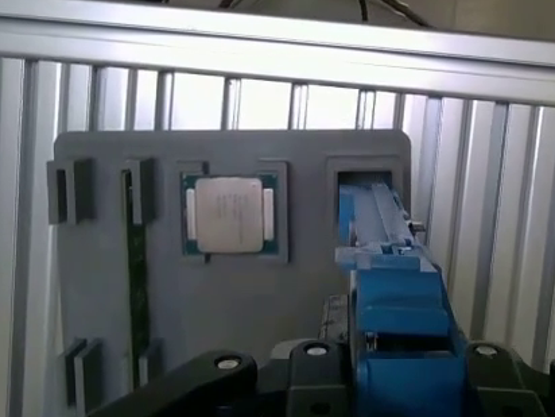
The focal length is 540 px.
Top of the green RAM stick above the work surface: 24 millimeters
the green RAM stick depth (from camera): 297 millimeters
